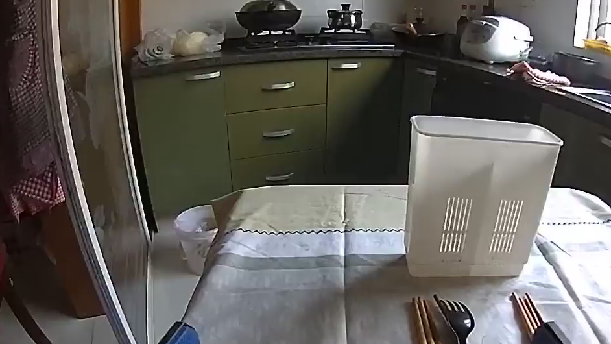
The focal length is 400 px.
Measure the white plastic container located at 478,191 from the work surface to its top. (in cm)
15.9 centimeters.
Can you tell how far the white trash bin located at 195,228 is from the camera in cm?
156.1 centimeters.
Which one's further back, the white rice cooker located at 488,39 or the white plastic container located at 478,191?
The white rice cooker.
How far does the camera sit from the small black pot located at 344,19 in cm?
190.0 centimeters.
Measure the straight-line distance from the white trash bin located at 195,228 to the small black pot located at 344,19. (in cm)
127.6 centimeters.
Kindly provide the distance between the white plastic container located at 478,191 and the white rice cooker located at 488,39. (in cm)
143.8 centimeters.
